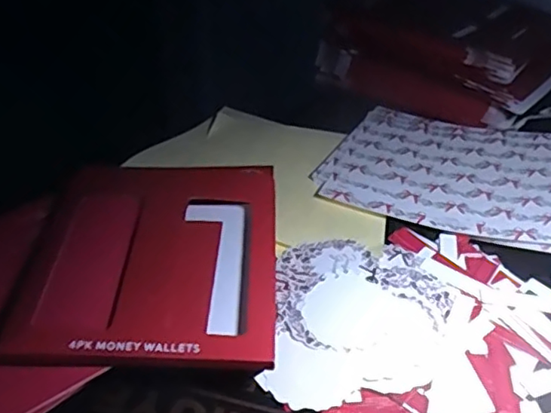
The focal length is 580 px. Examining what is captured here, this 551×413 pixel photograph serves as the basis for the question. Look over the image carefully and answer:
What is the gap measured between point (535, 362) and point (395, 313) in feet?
0.356

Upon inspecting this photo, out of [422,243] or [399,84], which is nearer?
[422,243]

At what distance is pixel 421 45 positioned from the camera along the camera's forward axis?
866 mm

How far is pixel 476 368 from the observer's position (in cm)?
43.7

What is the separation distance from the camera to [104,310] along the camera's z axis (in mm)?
420

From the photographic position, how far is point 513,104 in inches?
26.39

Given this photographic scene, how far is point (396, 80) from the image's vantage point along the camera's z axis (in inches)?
35.15

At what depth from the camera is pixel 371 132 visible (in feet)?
2.259

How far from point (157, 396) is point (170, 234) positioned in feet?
0.450

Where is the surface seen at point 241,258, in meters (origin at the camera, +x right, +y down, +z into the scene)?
(-0.029, 0.044, 0.491)

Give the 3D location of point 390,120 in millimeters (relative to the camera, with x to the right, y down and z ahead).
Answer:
(139, -104, 709)

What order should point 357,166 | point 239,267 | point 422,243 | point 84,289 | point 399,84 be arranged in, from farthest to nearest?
point 399,84 → point 357,166 → point 422,243 → point 239,267 → point 84,289

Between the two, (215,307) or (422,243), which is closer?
(215,307)

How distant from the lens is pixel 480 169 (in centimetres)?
62.3

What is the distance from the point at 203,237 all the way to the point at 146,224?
0.050 m

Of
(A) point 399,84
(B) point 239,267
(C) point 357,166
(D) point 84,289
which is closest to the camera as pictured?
(D) point 84,289

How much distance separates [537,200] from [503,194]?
3.1 cm

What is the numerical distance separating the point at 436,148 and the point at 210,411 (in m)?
0.398

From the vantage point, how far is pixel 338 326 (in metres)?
0.457

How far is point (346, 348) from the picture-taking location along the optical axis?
0.445m

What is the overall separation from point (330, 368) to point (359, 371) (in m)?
0.021

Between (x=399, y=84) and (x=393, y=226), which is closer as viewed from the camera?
(x=393, y=226)

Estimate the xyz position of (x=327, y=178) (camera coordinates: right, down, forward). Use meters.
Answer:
(0.055, -0.029, 0.616)
